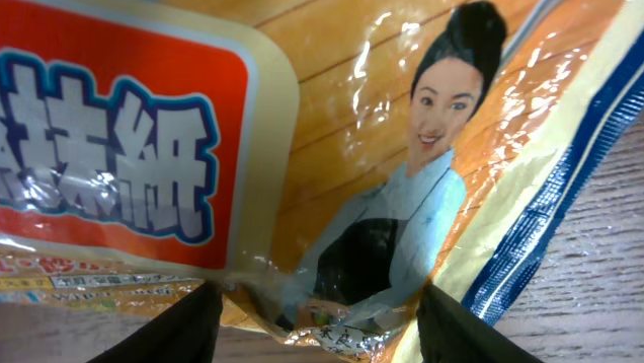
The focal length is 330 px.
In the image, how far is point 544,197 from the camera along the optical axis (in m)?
0.082

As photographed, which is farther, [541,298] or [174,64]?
[541,298]

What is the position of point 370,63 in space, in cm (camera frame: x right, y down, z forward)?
(1.0, -2.3, 6.5)

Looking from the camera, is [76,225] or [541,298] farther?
[541,298]

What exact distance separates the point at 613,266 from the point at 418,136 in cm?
7.1

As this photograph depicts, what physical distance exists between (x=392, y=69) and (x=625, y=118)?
57 mm

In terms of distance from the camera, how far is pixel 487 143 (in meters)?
0.076

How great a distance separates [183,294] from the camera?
0.090m

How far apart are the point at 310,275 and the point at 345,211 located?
20 mm

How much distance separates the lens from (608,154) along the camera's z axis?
0.081 metres

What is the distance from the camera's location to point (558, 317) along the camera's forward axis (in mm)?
98

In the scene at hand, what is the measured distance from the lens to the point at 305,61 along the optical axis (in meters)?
0.063

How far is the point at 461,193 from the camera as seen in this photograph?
8.0cm

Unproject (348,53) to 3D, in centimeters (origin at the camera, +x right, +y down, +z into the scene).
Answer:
(0.5, -2.5, 6.4)

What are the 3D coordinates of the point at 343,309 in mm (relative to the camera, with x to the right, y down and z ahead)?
(6, 34, 87)

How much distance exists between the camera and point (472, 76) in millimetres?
68

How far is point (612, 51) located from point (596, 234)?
4.7cm

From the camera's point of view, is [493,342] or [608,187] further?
[608,187]

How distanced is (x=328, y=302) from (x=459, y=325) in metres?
0.032

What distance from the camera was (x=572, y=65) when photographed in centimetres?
7.1
